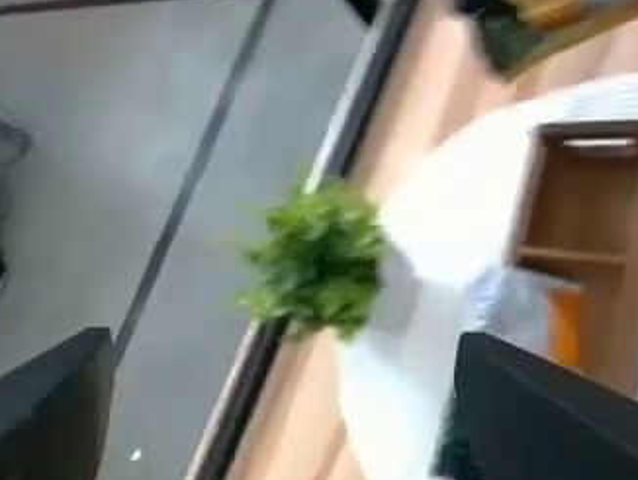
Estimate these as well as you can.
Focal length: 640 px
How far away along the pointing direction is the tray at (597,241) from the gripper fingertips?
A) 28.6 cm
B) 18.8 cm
A
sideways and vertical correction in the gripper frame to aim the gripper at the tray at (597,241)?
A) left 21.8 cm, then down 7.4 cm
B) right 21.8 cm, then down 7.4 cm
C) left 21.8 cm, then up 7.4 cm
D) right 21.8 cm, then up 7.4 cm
B
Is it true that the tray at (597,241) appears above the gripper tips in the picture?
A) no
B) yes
B
